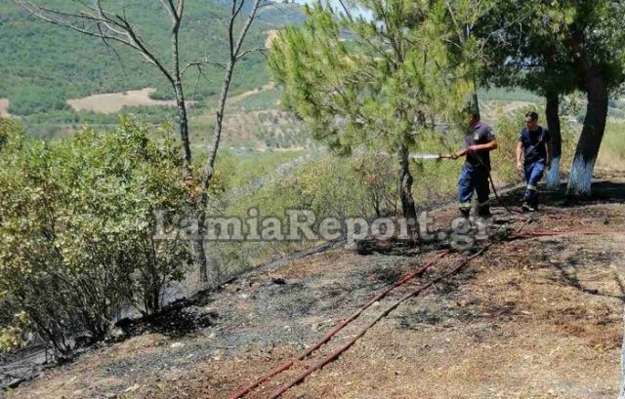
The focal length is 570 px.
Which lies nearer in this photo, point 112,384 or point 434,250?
point 112,384

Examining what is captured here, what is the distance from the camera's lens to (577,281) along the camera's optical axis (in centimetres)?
599

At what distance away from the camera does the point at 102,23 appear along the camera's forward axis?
27.6ft

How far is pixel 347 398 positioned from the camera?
4184 mm

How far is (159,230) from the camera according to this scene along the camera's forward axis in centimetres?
643

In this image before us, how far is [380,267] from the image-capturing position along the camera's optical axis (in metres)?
7.40

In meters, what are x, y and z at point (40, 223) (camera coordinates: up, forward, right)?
(-0.26, 5.93, -2.85)

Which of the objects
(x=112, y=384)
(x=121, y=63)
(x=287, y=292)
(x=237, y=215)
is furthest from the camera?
(x=237, y=215)

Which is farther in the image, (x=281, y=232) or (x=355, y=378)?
(x=281, y=232)

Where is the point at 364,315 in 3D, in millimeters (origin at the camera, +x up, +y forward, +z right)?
(-1205, 5863, 542)

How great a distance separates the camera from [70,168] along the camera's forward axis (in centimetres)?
604

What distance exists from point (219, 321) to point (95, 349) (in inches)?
53.4

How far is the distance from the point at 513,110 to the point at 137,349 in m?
14.3

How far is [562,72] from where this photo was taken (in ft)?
32.8

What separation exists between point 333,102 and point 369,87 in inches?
20.8

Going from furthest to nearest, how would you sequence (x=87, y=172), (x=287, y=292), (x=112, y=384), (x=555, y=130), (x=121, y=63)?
(x=555, y=130), (x=121, y=63), (x=287, y=292), (x=87, y=172), (x=112, y=384)

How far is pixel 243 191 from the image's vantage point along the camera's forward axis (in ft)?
56.6

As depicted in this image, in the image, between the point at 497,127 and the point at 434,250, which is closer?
the point at 434,250

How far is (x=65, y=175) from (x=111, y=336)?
190 centimetres

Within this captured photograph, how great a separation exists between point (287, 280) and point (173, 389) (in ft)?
9.81

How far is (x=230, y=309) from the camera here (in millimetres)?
6738

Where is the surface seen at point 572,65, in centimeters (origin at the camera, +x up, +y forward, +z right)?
(236, 998, 459)

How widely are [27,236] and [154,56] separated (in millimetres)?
3845
